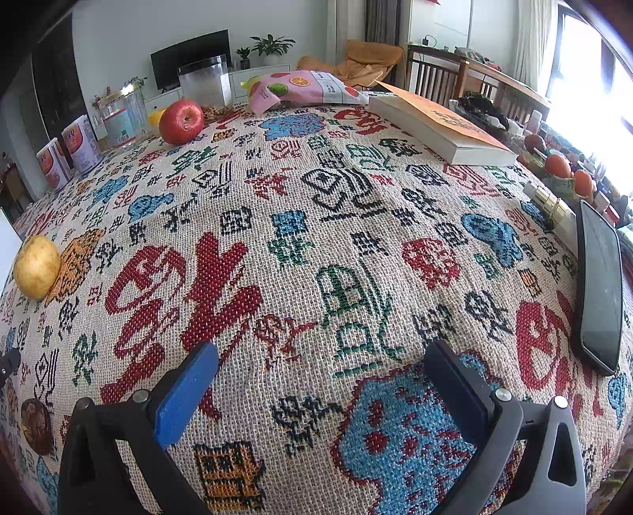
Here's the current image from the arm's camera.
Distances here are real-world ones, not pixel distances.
Any idea how far pixel (362, 287) is from pixel (202, 171)?
Roughly 20.3 centimeters
Pixel (340, 175) — depth?
Roughly 18.8 centimeters
does pixel (362, 287) exceed 20 centimeters in distance from the camera
Nope
Find the depth of pixel (275, 159).
Roughly 22.3 centimeters
How far does pixel (173, 403) lie from the point of view of this shot?
Roughly 6.4 centimeters
Camera-wise, pixel (202, 171) or pixel (351, 103), which is closer?
Pixel (202, 171)
